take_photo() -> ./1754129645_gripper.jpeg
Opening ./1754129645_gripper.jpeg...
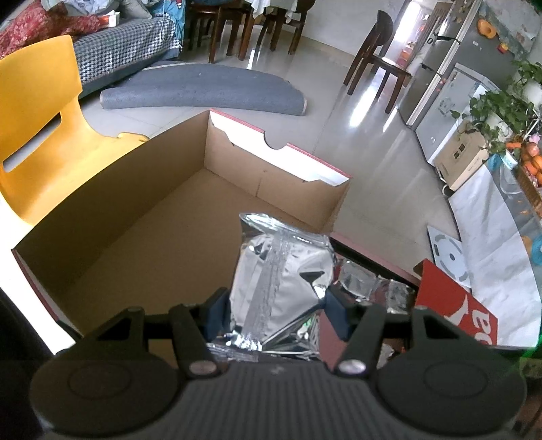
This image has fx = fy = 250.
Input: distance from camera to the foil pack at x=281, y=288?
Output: 13.8cm
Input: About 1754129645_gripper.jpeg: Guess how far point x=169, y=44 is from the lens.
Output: 111.6cm
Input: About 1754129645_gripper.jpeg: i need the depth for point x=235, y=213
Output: 38.2cm
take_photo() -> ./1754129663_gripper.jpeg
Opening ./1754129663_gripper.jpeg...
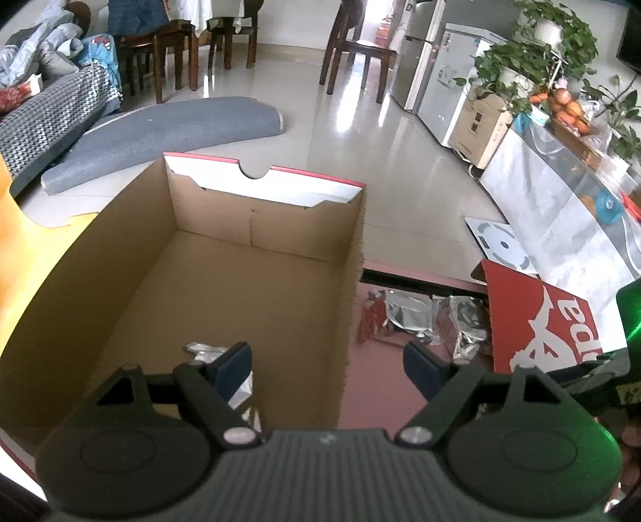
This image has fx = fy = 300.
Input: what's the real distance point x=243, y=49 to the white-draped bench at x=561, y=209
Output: 342.3cm
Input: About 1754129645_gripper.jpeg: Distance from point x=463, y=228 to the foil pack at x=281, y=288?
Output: 124.9cm
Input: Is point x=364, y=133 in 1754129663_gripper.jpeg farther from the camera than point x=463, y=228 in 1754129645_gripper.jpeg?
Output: yes
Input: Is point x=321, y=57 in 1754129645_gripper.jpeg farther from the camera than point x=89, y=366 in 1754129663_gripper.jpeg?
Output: yes
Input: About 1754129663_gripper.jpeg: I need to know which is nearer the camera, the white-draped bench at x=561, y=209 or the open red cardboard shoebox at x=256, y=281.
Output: the open red cardboard shoebox
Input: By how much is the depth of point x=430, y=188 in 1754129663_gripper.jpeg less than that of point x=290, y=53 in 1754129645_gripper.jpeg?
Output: 108.6cm
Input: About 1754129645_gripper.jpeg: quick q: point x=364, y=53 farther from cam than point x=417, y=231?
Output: yes
